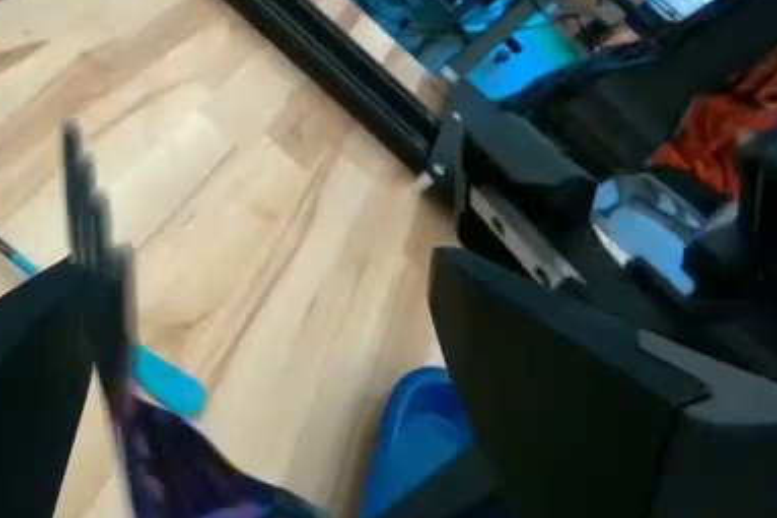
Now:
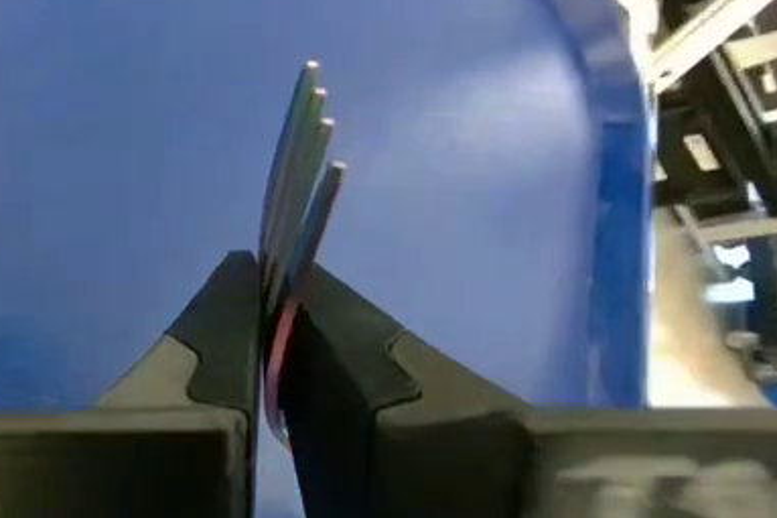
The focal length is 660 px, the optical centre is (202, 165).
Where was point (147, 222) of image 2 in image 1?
out of view
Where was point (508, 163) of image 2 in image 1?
out of view
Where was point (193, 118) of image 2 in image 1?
out of view
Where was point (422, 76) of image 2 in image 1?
out of view
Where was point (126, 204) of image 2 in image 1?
out of view
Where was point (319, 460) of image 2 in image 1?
on the gripper
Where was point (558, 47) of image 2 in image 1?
out of view
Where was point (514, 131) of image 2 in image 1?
out of view
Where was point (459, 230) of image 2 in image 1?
out of view
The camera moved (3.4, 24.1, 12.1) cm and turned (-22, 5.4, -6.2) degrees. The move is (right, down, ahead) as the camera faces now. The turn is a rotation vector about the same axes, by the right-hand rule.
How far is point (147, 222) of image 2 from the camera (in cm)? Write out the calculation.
Same point in image 1: out of view, so can't triangulate
Depth by eye: about 16.4 cm
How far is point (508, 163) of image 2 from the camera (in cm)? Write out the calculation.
Same point in image 1: out of view, so can't triangulate
Depth by eye: about 29.9 cm
